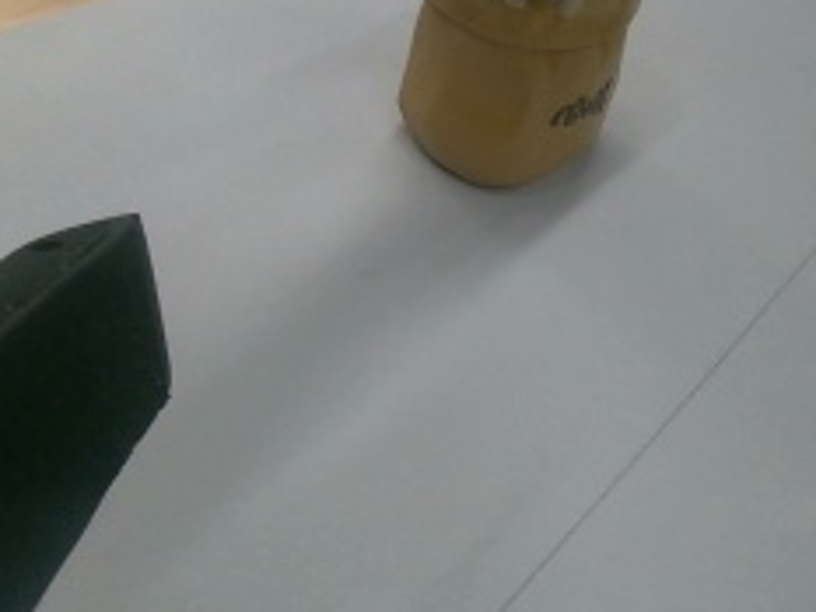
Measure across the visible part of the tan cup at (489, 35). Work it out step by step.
True span ≈ 7.2 cm
Edge pixels: (420, 20), (618, 65)
Span in pixels = √((618 - 420)² + (65 - 20)²) = 203 px
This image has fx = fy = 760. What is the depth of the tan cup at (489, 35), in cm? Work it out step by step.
Depth = focal length × true span / span in pixels = 760 × 7.2 / 203 = 27.0 cm
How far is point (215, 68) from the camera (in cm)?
31.2
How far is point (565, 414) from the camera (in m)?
0.23
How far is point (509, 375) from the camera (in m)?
0.24
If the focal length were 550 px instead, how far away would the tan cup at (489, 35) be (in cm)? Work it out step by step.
Depth = focal length × true span / span in pixels = 550 × 7.2 / 203 = 19.5 cm
